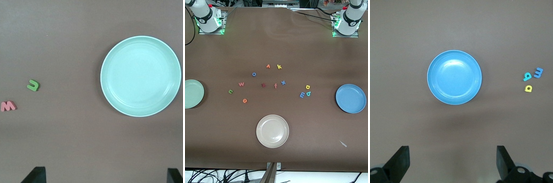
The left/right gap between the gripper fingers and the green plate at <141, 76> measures 6.4 cm to the right.
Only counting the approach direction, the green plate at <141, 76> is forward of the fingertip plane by 36.8 cm.
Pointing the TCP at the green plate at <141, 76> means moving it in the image up.
